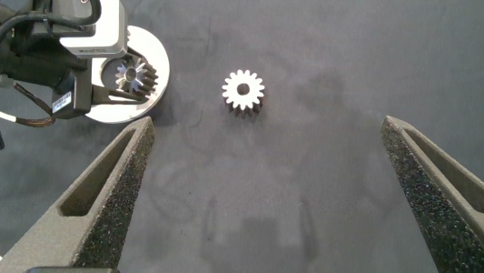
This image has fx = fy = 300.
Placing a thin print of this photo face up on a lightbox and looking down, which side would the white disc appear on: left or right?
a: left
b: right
a
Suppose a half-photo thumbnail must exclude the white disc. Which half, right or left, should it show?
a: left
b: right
b
